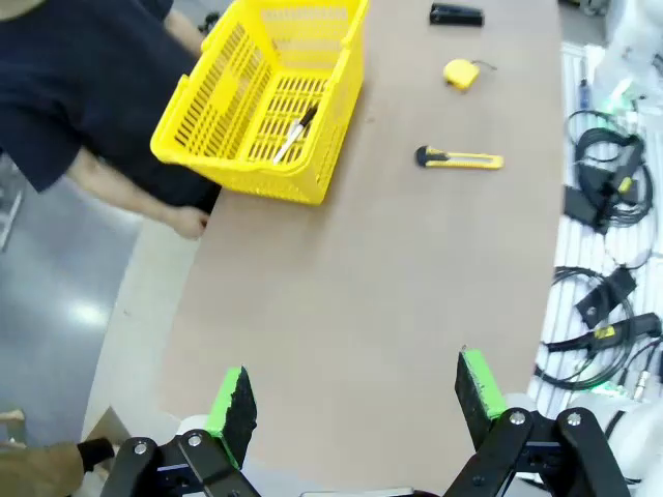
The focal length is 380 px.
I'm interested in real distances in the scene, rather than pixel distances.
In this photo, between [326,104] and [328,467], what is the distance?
51.4 centimetres

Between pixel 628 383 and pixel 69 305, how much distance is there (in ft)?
8.198

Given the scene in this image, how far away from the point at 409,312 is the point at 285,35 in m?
0.539

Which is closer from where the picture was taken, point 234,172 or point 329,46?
point 234,172

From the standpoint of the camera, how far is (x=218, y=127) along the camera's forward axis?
0.610 m

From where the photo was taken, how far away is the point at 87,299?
182.6 cm

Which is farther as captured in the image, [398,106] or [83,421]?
[83,421]

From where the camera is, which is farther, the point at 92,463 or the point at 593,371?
the point at 92,463

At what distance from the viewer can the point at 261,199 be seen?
65.5 cm

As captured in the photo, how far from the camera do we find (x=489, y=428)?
93 mm

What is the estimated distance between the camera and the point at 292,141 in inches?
25.95

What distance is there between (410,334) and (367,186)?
9.86 inches

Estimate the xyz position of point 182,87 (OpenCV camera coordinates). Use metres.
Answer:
(-0.231, -0.256, 0.522)

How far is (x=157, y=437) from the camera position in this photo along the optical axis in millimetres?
1458

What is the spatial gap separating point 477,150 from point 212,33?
49.5 cm

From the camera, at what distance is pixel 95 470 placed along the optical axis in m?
1.441

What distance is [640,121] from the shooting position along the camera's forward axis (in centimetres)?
64.4

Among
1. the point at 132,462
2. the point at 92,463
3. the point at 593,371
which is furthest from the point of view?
the point at 92,463

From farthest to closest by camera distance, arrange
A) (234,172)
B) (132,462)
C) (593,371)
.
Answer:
(593,371), (234,172), (132,462)

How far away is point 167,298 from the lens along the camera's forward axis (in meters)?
1.659

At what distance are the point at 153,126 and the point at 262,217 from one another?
0.975 feet

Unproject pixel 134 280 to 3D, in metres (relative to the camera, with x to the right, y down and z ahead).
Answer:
(-1.002, 0.152, 1.745)

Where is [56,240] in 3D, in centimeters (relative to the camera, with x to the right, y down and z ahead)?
(-183.6, -6.5, 205.4)
